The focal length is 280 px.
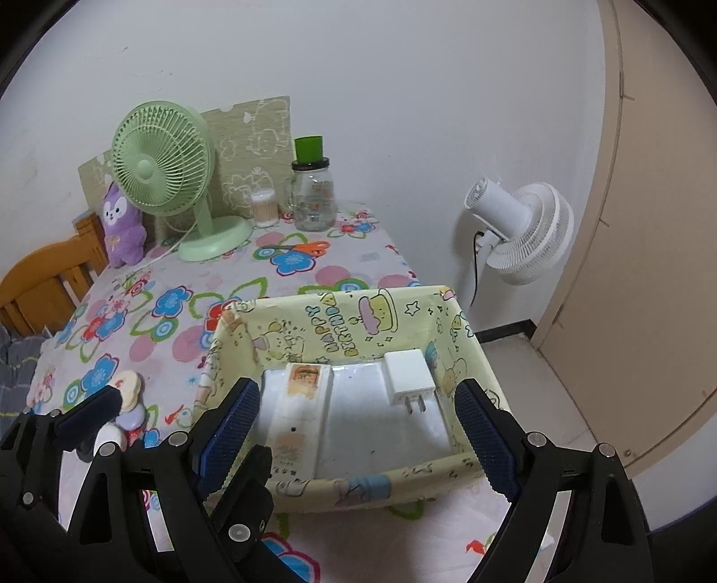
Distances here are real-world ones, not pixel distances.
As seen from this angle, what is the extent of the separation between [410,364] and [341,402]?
2.91 inches

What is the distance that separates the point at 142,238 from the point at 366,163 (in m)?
0.56

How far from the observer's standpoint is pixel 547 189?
50.6cm

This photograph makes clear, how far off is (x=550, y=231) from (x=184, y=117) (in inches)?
27.78

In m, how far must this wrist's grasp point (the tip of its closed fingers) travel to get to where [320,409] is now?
0.11

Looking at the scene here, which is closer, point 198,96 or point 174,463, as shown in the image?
point 174,463

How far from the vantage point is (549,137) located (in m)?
0.57

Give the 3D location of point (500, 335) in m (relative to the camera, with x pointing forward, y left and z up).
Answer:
(1.221, -0.707, -0.134)

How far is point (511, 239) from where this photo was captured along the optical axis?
58.3 cm

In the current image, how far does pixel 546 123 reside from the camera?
21.35 inches

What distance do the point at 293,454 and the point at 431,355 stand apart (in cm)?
15.1

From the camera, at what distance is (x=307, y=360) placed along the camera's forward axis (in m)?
0.26

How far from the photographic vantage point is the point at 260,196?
1.703ft

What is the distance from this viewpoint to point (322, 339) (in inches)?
9.57

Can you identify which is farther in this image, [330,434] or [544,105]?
[544,105]

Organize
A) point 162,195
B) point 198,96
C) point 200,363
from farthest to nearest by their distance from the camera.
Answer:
point 198,96 → point 162,195 → point 200,363

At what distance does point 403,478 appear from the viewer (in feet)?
0.38

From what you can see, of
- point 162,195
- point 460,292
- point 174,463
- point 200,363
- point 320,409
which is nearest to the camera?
point 174,463

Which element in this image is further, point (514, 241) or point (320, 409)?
point (514, 241)

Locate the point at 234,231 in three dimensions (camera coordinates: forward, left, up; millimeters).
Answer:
(508, 248, 155)

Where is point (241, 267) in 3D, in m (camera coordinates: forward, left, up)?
(0.441, 0.197, 0.068)

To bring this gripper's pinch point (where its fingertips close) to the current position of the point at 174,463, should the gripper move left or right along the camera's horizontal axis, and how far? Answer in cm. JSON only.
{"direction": "left", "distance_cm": 5.3}

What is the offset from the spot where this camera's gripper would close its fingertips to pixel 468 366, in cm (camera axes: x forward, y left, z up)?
(5.4, -7.9, -0.5)

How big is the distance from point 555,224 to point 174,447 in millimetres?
668

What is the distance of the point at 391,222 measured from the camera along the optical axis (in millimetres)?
705

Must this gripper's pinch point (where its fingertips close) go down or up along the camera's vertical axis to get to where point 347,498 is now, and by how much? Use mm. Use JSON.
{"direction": "down", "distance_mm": 57}

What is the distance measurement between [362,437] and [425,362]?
91 millimetres
